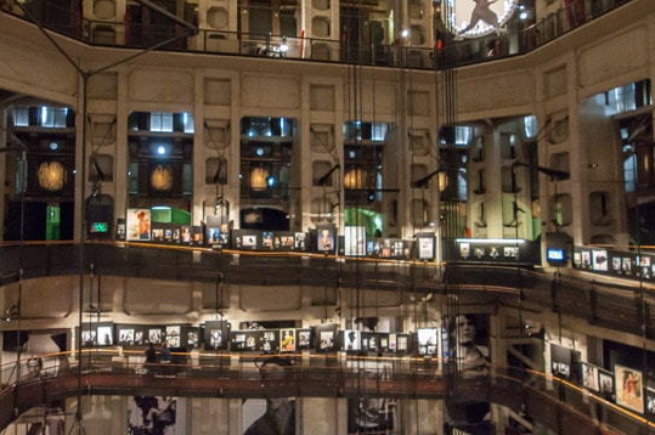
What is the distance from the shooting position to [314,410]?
17210 mm

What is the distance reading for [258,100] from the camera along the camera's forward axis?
17.7 meters

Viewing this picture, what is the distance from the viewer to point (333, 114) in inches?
719

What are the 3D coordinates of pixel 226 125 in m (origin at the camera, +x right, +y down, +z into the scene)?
(-3.34, -3.01, 17.47)

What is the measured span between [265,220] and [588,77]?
1147 centimetres

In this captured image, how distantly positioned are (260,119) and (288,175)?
2357mm

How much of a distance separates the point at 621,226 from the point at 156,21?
51.7 feet

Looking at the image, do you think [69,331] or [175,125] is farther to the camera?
[175,125]

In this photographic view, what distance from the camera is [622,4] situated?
13.6 metres

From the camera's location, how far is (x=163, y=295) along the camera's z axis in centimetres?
1603

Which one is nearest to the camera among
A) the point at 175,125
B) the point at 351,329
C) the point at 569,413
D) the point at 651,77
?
the point at 569,413

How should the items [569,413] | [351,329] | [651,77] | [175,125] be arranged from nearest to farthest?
1. [569,413]
2. [651,77]
3. [351,329]
4. [175,125]

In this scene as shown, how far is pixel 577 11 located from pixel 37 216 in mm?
17710

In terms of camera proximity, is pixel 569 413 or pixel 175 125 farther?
pixel 175 125

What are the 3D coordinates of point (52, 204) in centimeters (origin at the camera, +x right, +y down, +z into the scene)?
(-951, -44, 1782)

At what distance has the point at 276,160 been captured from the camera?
19.9 m

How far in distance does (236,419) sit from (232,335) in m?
2.97

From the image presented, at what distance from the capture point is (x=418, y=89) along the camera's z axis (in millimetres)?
19310

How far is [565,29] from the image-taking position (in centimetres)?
1589

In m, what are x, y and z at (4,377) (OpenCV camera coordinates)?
(-7.59, 3.75, 12.06)

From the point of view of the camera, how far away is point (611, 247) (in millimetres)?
15249

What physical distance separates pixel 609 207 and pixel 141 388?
537 inches

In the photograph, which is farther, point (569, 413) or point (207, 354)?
point (207, 354)
